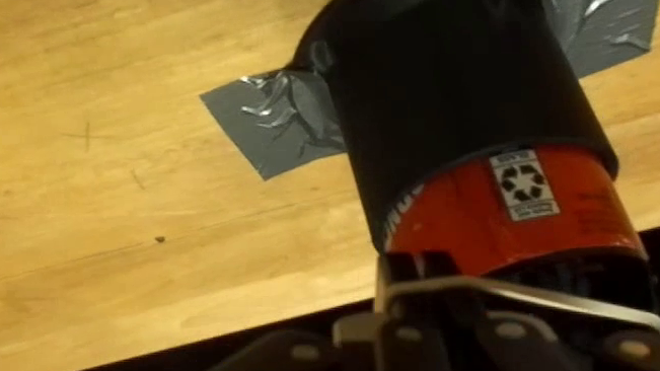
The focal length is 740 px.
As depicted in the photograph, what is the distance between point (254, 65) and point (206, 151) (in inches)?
2.07

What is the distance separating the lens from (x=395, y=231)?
0.719 feet

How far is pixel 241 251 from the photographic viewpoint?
0.381 metres

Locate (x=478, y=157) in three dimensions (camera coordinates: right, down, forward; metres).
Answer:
(0.041, -0.008, 0.213)

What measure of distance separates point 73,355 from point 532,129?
33.6 cm

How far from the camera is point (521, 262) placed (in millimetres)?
197

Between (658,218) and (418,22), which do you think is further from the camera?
(658,218)

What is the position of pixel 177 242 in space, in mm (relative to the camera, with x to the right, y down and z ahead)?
(-74, 28, 357)

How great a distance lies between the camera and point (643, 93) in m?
0.339

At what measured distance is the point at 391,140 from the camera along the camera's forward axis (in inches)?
8.88

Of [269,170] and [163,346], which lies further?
[163,346]

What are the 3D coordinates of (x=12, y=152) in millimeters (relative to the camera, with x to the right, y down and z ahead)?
(-117, -12, 268)

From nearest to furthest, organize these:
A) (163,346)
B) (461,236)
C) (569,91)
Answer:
(461,236) → (569,91) → (163,346)

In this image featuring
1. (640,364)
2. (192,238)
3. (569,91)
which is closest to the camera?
(640,364)

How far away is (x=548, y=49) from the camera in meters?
0.238

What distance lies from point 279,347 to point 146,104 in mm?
166

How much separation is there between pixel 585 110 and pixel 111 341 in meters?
0.317

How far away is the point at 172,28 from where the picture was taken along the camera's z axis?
235 millimetres

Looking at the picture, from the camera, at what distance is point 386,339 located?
0.126 metres

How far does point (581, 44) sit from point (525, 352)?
0.204m

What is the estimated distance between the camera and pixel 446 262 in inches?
6.56

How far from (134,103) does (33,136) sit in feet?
0.129

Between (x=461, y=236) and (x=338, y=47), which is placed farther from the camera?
(x=338, y=47)
